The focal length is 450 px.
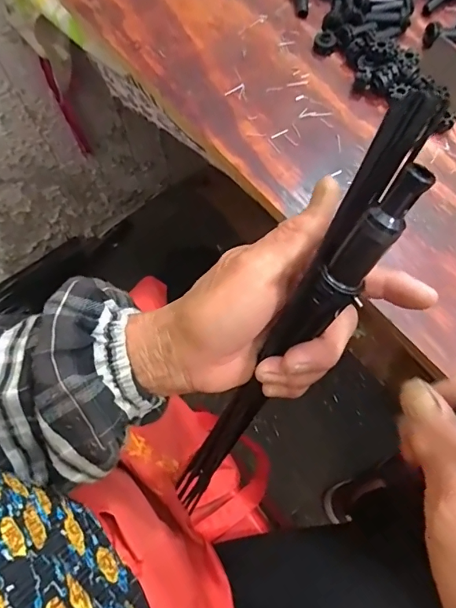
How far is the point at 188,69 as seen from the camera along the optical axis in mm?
396

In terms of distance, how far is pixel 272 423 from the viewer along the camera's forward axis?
1109 mm

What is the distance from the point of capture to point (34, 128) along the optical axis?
833mm

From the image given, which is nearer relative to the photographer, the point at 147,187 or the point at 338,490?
the point at 338,490

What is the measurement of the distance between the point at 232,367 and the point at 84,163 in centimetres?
88.5

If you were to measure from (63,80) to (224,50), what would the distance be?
376 millimetres

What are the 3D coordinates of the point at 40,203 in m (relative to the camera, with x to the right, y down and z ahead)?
(-0.414, -0.221, 0.995)

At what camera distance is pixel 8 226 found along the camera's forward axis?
0.984 metres

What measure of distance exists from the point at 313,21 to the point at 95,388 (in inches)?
15.11

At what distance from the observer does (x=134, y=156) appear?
1.099 metres

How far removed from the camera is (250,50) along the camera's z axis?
40.4cm

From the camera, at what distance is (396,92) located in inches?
14.68

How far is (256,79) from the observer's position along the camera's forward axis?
15.41 inches

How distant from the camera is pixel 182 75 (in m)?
0.394

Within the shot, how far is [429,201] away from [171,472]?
0.310 m

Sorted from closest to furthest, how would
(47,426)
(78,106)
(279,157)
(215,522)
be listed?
1. (47,426)
2. (279,157)
3. (215,522)
4. (78,106)

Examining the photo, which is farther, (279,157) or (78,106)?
(78,106)

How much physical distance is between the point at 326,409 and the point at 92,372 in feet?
3.011

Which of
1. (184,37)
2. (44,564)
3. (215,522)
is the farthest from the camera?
(215,522)

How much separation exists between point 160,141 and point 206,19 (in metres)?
0.707

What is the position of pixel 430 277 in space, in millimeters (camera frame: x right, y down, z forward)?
(153, -20, 342)

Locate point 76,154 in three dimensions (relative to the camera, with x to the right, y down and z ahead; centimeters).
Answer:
(-32.3, -31.9, 96.4)

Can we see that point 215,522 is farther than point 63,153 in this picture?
No
